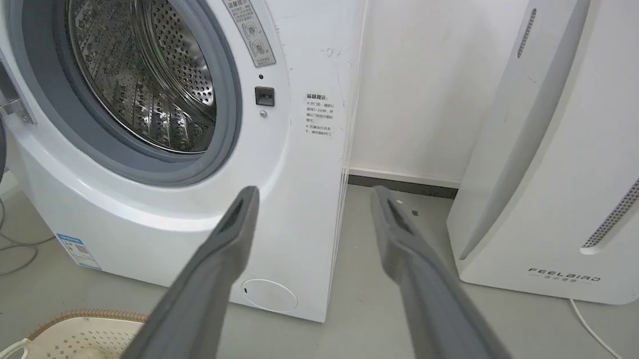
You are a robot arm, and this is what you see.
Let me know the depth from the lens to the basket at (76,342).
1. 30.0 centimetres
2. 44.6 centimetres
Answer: 2. 44.6 centimetres
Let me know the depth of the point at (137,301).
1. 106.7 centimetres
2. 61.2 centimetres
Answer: 2. 61.2 centimetres
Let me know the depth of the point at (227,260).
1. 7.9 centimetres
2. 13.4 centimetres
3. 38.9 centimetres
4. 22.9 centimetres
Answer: 1. 7.9 centimetres
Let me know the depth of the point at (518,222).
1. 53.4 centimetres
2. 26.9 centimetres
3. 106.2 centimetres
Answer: 1. 53.4 centimetres
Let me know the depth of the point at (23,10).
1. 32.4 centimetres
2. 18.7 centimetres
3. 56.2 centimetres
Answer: 1. 32.4 centimetres
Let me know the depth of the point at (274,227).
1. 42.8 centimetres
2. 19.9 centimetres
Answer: 1. 42.8 centimetres
